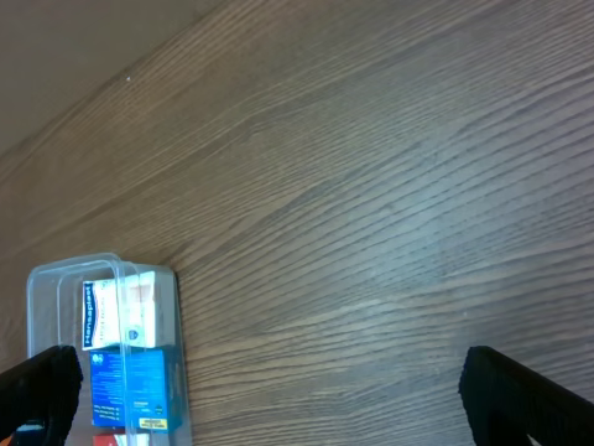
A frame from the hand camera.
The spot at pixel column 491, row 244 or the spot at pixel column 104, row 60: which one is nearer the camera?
Closer: the spot at pixel column 491, row 244
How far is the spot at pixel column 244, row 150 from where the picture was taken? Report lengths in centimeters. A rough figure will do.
44 cm or so.
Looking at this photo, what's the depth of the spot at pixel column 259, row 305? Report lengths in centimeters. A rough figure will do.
41 cm, roughly.
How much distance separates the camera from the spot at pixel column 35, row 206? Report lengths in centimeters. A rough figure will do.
55 cm, roughly.
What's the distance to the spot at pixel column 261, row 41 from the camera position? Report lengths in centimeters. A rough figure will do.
The camera is 44 cm from the spot at pixel column 261, row 41.
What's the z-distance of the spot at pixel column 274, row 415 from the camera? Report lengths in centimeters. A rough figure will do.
It's about 40 cm away.
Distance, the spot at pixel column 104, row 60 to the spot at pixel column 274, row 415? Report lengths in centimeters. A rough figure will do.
Around 46 cm, point to point.
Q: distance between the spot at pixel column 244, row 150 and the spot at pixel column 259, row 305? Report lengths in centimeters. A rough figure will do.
Around 17 cm.
